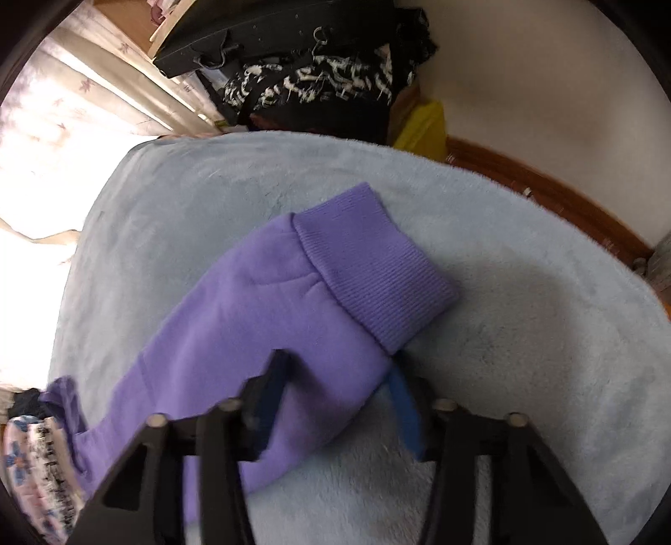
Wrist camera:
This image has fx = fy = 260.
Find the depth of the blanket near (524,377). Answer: 0.082m.
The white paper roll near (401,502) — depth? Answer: I'd need a view that shows the white paper roll, and this one doesn't.
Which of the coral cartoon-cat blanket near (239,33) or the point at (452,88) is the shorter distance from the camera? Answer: I don't see a coral cartoon-cat blanket.
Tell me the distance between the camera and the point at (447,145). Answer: It's 0.624m away.
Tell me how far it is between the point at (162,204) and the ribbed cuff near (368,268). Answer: I get 0.286m.
